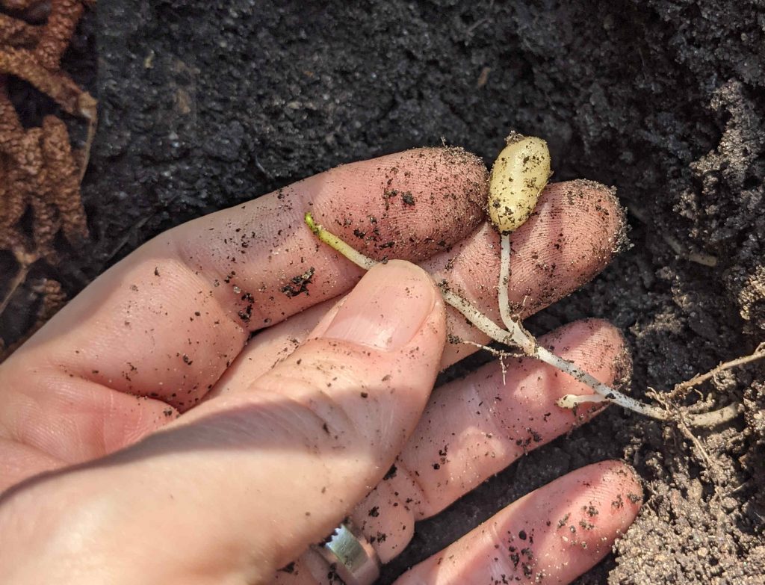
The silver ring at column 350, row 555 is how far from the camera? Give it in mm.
approximately 152 mm
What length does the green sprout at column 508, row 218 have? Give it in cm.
approximately 7.8 cm
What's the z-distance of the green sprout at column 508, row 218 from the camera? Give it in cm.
approximately 14.3 cm
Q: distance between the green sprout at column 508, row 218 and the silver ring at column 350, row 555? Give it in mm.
approximately 69 mm
